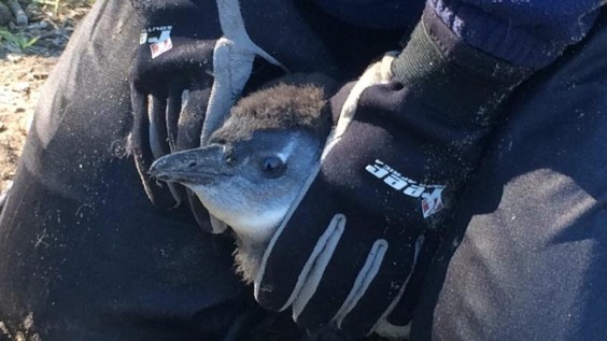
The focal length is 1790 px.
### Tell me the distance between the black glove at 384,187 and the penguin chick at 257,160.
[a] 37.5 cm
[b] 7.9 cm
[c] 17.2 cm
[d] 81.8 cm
b

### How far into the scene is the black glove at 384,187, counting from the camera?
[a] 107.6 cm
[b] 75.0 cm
a

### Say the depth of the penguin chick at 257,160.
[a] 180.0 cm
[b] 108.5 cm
b

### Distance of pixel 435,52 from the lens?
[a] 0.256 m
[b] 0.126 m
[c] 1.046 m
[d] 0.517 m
c

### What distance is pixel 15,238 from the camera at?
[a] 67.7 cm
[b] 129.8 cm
b

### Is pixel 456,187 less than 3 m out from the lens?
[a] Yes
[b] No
a

